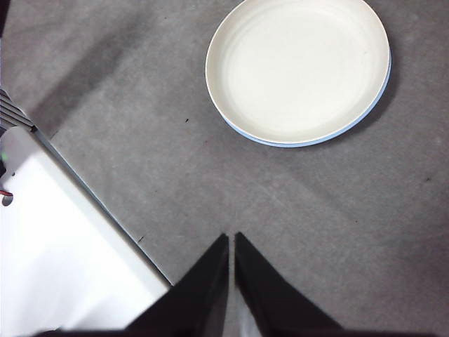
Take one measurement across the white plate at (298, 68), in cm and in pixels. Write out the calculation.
True size ≈ 20.3 cm
Opposite edges: (205, 73), (389, 73)
Apparent size = 389 - 205 = 184 px
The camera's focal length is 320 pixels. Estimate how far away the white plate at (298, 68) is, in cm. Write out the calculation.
Depth = focal length · true size / apparent size = 320 · 20.3 / 184 = 35.3 cm
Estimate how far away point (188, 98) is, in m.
0.420
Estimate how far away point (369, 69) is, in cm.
34.4
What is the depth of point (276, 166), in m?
0.357
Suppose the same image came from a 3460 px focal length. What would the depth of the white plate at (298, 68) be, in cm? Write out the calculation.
Depth = focal length · true size / apparent size = 3460 · 20.3 / 184 = 381.7 cm
